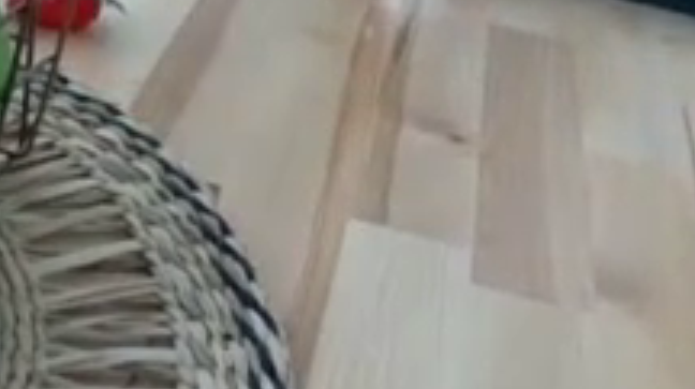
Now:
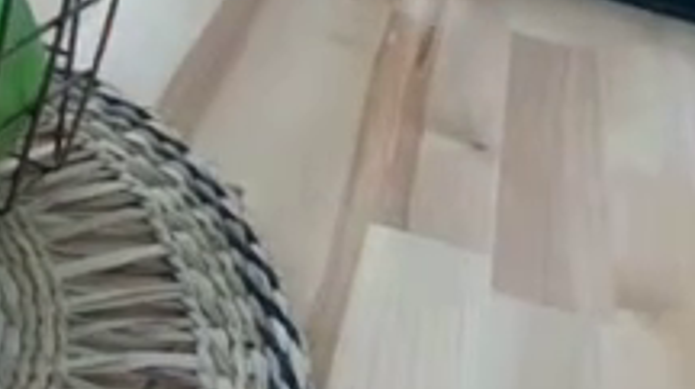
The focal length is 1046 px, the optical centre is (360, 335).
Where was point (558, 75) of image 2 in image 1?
[536, 66]
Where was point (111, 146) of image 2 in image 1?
[82, 143]
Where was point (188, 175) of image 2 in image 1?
[160, 170]
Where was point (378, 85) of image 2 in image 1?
[357, 79]
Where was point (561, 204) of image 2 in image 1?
[542, 194]
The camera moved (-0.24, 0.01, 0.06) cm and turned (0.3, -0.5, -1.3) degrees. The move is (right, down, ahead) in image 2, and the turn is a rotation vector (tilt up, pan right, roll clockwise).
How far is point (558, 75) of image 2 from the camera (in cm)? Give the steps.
Match in image 1: (536, 66)
Lens distortion: small
Without the rotation = (536, 66) rotated by (-0.3, 0.5, 1.3) degrees = (551, 76)
Shift in x = 551 - 558 = -7 px, too small to triangulate
Estimated depth ≈ 48.1 cm
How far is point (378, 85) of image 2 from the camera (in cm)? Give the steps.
Match in image 1: (357, 79)
Lens distortion: small
Without the rotation = (357, 79) rotated by (-0.3, 0.5, 1.3) degrees = (372, 85)
Shift in x = 372 - 378 = -6 px, too small to triangulate
Estimated depth ≈ 43.1 cm
